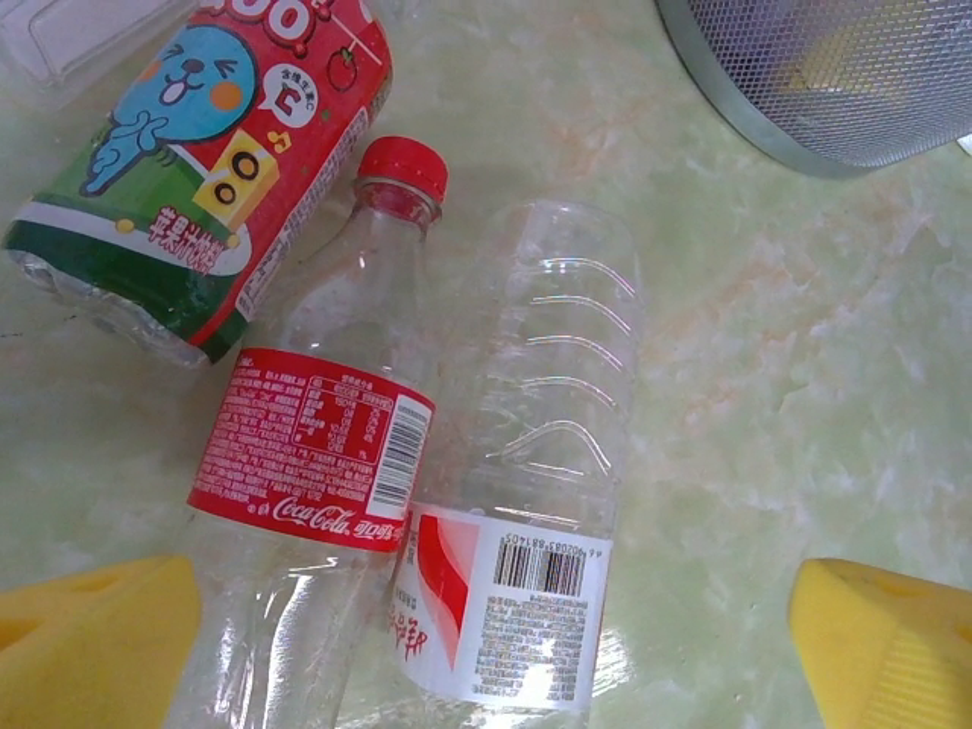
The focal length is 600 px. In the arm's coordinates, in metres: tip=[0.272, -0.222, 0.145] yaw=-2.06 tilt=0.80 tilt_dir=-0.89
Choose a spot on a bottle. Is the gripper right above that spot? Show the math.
Bottle: pixel (306, 477)
Going straight down, the gripper lands at: (390, 525)
Offset right in the image ~ -0.024 m
Offset up in the image ~ 0.012 m
Image right, in the arm's axes = (cos(yaw), sin(yaw)) = (cos(-2.06), sin(-2.06)) = (-0.470, -0.883)
Image up, in the arm's axes = (-sin(yaw), cos(yaw)) = (0.883, -0.470)
Move = offset right * image right + offset up * image up = -0.024 * (-0.470, -0.883) + 0.012 * (0.883, -0.470) = (0.022, 0.016) m
New position = tip + move = (0.272, -0.222) + (0.022, 0.016) = (0.294, -0.206) m
Length of the move = sqrt(0.022**2 + 0.016**2) = 0.027 m
Lined up (within 0.02 m)? 0.027 >= 0.02, so no
